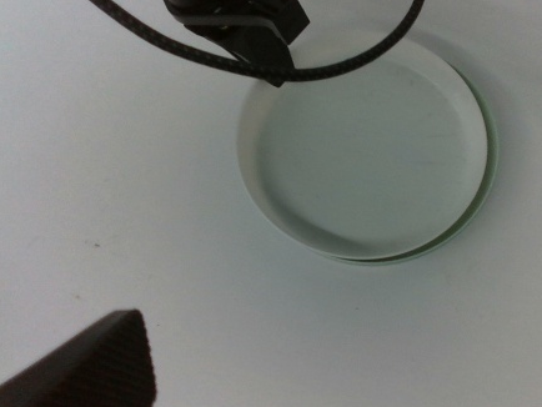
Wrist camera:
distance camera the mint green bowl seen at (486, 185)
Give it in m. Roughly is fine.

Maybe 0.42 m.

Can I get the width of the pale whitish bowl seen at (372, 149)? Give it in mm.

190 mm

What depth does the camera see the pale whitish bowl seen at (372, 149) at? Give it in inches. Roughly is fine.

17 in or so.

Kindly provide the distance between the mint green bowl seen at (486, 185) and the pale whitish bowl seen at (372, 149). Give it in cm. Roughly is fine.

My estimate is 9 cm.

